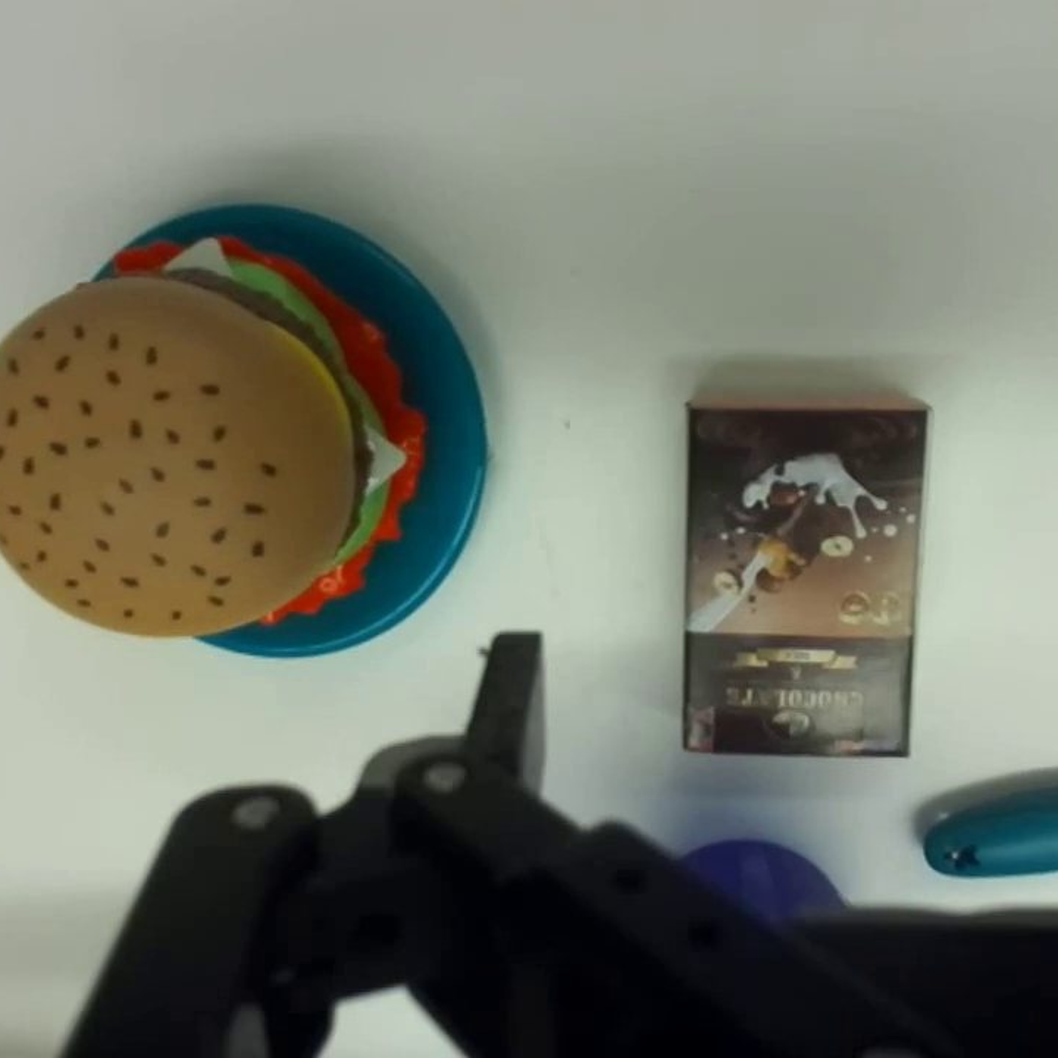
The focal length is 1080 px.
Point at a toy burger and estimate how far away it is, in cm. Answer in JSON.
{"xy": [196, 435], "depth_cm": 17.7}
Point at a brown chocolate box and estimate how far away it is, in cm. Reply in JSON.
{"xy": [803, 468], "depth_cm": 21.9}
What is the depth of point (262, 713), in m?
0.259
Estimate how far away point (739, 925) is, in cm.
8.7
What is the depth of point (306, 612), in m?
0.233
